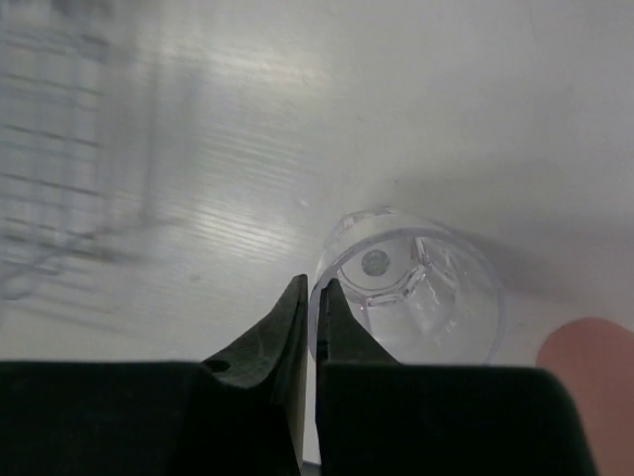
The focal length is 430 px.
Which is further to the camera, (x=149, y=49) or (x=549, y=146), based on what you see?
(x=149, y=49)

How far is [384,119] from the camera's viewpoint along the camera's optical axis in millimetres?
237

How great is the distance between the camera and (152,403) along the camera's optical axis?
3.2cm

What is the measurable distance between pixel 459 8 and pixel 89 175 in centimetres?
23.7

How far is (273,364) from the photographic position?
7.6cm

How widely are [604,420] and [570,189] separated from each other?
12.0cm

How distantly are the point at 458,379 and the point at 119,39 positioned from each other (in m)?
0.280

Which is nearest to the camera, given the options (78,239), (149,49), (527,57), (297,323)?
(297,323)

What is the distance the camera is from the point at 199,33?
0.241 metres

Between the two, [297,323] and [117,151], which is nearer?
[297,323]

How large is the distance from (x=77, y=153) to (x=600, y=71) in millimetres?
303

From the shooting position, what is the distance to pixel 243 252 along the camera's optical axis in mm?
264

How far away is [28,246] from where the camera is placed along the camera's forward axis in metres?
0.284

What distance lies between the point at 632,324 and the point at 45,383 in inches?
11.55

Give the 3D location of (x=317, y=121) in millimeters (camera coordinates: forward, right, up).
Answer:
(242, 0, 67)

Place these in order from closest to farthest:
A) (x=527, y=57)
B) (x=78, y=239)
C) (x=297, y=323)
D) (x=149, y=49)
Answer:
1. (x=297, y=323)
2. (x=527, y=57)
3. (x=149, y=49)
4. (x=78, y=239)

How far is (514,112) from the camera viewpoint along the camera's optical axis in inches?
8.91

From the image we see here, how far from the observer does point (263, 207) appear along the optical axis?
0.257m

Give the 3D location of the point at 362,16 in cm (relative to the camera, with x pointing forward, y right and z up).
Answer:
(22.8, 2.5, 12.0)

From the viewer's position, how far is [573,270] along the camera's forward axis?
0.239 m

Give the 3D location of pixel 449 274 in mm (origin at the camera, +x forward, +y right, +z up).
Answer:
(235, 74, -20)

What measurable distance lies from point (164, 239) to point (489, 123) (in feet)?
0.671

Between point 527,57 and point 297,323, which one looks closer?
point 297,323
